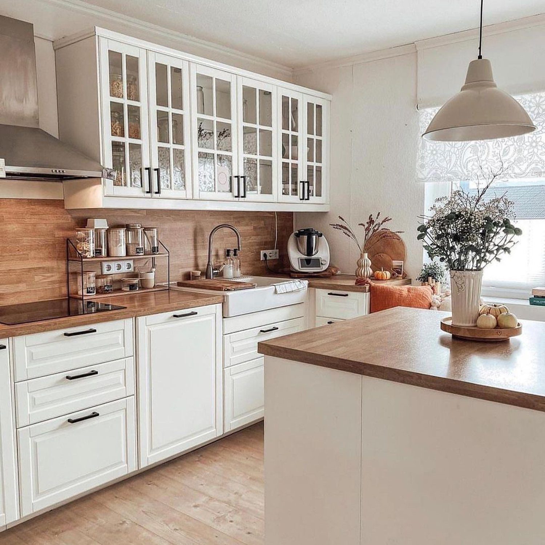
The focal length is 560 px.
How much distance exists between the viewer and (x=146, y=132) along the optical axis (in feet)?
10.1

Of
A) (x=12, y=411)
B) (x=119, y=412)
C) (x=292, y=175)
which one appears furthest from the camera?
(x=292, y=175)

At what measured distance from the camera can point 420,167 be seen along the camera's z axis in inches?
155

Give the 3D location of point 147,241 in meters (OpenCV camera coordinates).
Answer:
(-0.77, -0.20, 3.47)

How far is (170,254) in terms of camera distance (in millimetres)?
3684

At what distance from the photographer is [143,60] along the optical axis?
3029 millimetres

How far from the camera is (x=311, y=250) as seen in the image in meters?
4.18

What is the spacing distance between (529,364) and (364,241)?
2676mm

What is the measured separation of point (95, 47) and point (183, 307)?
1.40m

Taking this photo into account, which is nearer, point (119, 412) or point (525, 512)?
point (525, 512)

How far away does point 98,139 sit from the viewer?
9.42 ft

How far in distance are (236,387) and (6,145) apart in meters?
1.83

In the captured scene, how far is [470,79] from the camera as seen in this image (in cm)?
196

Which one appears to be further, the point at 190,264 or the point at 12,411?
the point at 190,264

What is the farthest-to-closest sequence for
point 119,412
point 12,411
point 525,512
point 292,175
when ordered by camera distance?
point 292,175 > point 119,412 > point 12,411 > point 525,512

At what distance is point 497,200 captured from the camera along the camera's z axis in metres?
1.87

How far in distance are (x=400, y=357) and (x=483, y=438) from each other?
0.35m

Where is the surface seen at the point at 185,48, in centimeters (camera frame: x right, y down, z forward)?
(-58, -150, 374)

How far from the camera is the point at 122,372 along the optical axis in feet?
9.06

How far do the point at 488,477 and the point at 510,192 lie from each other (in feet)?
8.75

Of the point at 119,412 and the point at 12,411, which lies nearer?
the point at 12,411

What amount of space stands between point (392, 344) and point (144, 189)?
1761mm

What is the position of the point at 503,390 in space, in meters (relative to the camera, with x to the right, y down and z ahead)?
(0.59, 0.30, 1.44)
